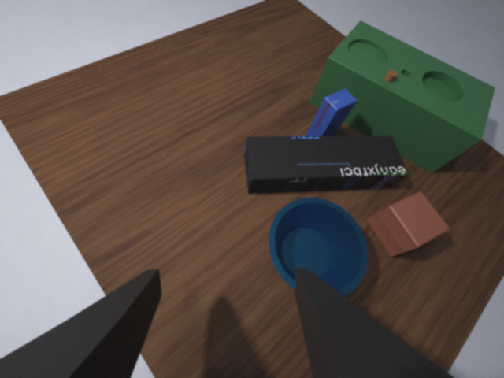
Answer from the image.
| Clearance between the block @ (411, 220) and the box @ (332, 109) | 8.1 centimetres |
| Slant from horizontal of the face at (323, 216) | 67° |
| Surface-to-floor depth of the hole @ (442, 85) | 0.8 centimetres |
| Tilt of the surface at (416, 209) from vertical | 90° |
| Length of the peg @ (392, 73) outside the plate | 0.6 centimetres |
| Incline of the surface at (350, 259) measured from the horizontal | 67° |
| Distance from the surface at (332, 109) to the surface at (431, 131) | 9.5 centimetres |
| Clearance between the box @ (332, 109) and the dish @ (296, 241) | 6.7 centimetres |
